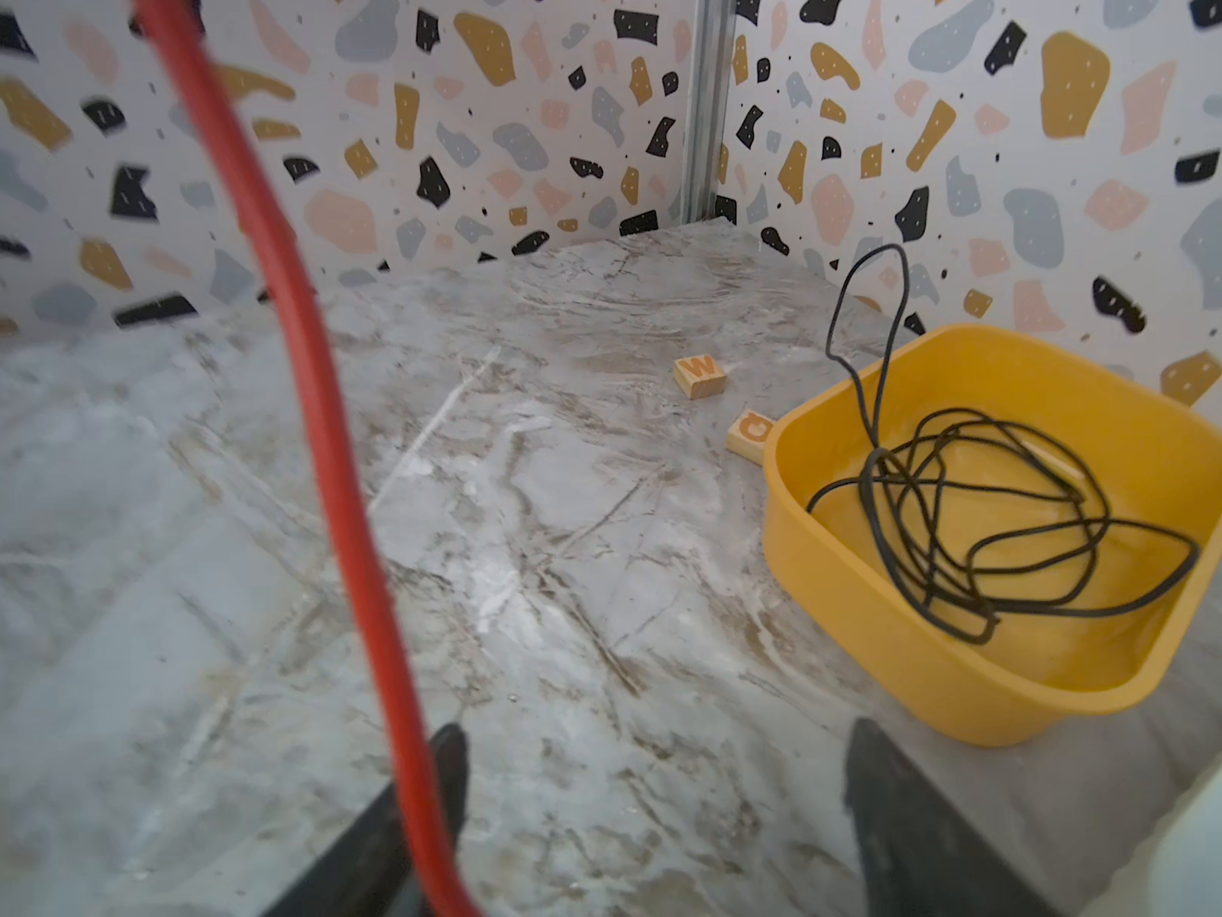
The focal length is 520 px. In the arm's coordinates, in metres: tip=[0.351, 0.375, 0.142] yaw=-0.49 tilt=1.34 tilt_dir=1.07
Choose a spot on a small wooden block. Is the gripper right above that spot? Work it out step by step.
Small wooden block: pixel (701, 377)
Spot straight below the gripper: (628, 916)
Error right in the picture ≈ 0.042 m
Error up in the picture ≈ 0.280 m
Picture right, in the arm's axes = (cos(yaw), sin(yaw)) = (cos(-0.49), sin(-0.49)) = (0.882, -0.471)
Picture up, in the arm's axes = (-sin(yaw), cos(yaw)) = (0.471, 0.882)
Move = error right · picture right + error up · picture up = 0.042 · (0.882, -0.471) + 0.280 · (0.471, 0.882) = (0.169, 0.227) m
New position = tip + move = (0.351, 0.375) + (0.169, 0.227) = (0.520, 0.602) m
Distance to move = √(0.169² + 0.227²) = 0.283 m
Lined up (within 0.02 m)? 0.283 ≥ 0.02, so no
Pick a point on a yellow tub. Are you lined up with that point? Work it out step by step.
Yellow tub: pixel (1058, 666)
Spot straight below the gripper: (628, 916)
Error right in the picture ≈ 0.196 m
Error up in the picture ≈ 0.083 m
Picture right, in the arm's axes = (cos(yaw), sin(yaw)) = (cos(-0.49), sin(-0.49)) = (0.882, -0.471)
Picture up, in the arm's axes = (-sin(yaw), cos(yaw)) = (0.471, 0.882)
Move = error right · picture right + error up · picture up = 0.196 · (0.882, -0.471) + 0.083 · (0.471, 0.882) = (0.212, -0.019) m
New position = tip + move = (0.351, 0.375) + (0.212, -0.019) = (0.563, 0.356) m
Distance to move = √(0.212² + (-0.019)²) = 0.213 m
Lined up (within 0.02 m)? 0.213 ≥ 0.02, so no
